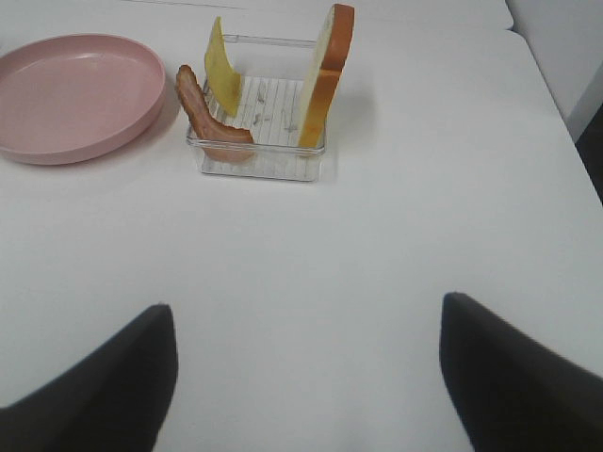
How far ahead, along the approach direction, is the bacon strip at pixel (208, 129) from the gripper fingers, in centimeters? 35.9 cm
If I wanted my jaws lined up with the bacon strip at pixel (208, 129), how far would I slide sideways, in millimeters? Left by 83 mm
